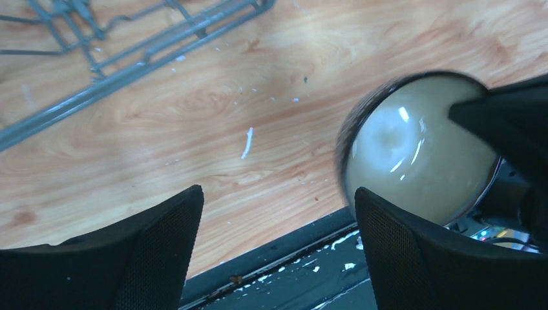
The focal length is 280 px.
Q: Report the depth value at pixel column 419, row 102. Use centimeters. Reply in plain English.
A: In this image, the depth of pixel column 419, row 102 is roughly 19.6 cm.
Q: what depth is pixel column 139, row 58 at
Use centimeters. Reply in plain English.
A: The camera sees pixel column 139, row 58 at a depth of 26.1 cm.
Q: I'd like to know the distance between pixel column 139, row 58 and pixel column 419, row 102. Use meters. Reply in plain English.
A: A straight line from pixel column 139, row 58 to pixel column 419, row 102 would be 0.246 m long.
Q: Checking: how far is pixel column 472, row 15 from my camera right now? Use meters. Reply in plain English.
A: Pixel column 472, row 15 appears at a camera distance of 0.374 m.
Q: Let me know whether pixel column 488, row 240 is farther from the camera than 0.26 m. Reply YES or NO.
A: YES
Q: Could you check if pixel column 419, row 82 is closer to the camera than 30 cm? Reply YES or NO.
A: YES
